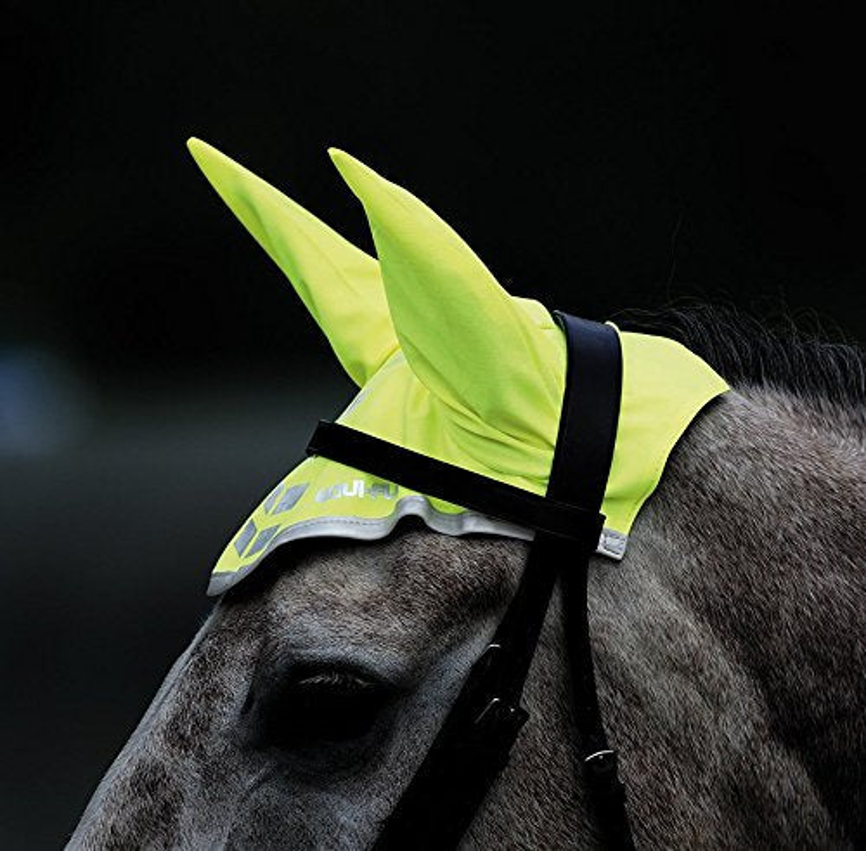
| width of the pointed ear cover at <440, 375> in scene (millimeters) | 244 |
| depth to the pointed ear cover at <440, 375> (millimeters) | 1129 |
